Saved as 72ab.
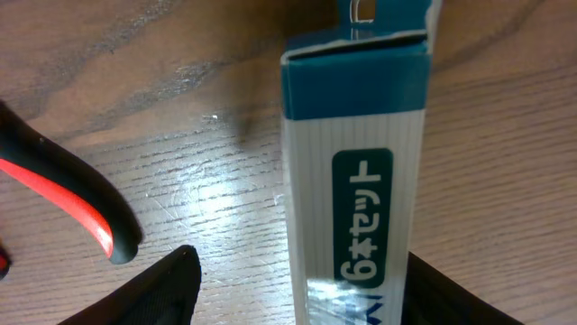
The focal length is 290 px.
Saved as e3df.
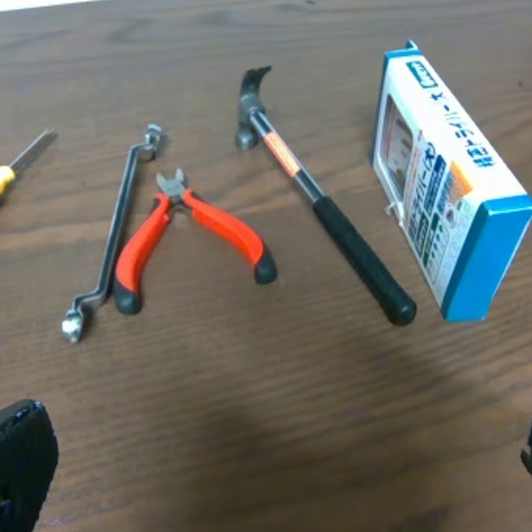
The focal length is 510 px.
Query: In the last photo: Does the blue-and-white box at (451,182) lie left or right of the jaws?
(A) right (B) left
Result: (A) right
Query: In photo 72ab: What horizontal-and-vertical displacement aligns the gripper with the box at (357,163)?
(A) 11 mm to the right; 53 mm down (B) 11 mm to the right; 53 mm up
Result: (B) 11 mm to the right; 53 mm up
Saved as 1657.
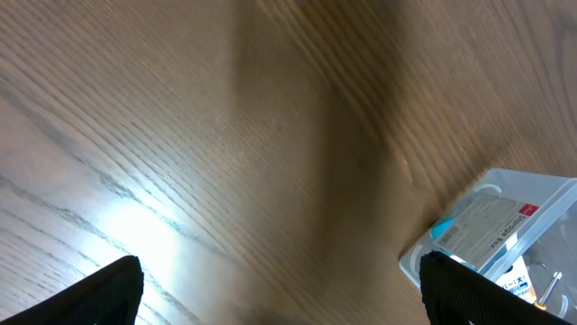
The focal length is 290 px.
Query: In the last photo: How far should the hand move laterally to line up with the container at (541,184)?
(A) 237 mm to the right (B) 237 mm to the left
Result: (A) 237 mm to the right
